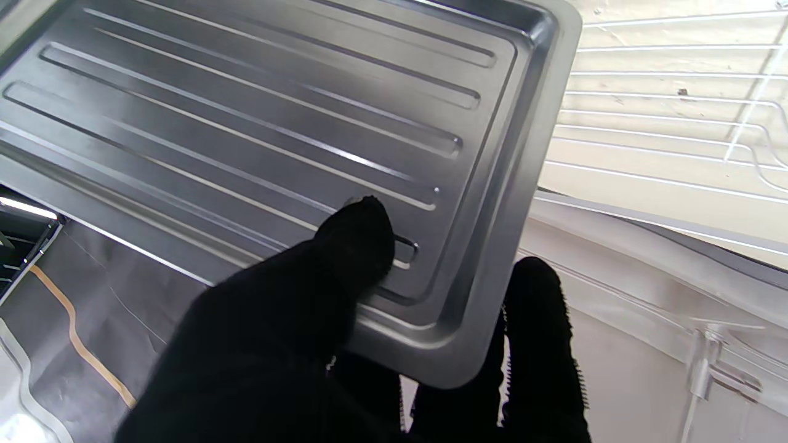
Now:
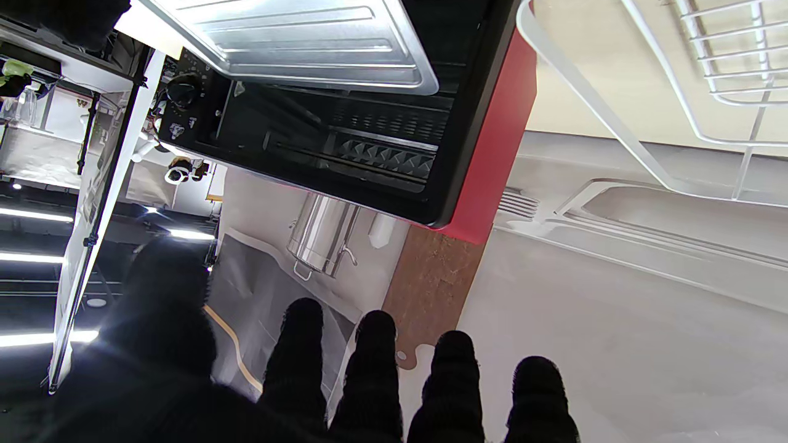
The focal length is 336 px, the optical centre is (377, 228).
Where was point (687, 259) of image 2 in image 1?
hidden
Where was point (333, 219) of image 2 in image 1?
hidden
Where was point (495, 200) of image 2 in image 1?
hidden
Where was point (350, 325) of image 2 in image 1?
hidden
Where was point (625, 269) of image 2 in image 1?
hidden
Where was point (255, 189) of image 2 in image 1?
hidden
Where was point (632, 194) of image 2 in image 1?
hidden
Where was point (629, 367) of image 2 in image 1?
hidden
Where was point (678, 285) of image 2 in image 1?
hidden
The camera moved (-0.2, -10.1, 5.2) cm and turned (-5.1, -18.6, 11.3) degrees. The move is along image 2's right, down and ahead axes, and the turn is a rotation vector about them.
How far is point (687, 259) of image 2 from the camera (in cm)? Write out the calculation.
Same point in image 1: hidden, so can't triangulate
Depth by eye ≈ 40.7 cm
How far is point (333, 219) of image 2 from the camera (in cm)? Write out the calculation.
Same point in image 1: hidden, so can't triangulate
Depth by eye ≈ 75.6 cm
